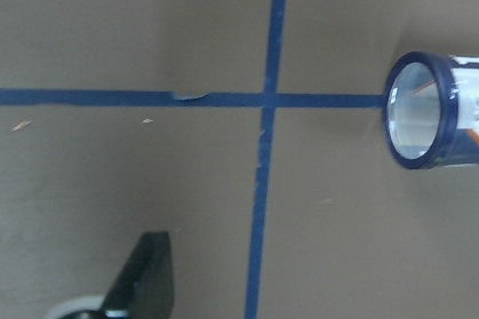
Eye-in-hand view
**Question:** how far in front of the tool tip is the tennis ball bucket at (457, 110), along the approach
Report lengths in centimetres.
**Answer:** 16.8 centimetres.

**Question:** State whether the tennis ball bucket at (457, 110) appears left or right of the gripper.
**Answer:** Right.

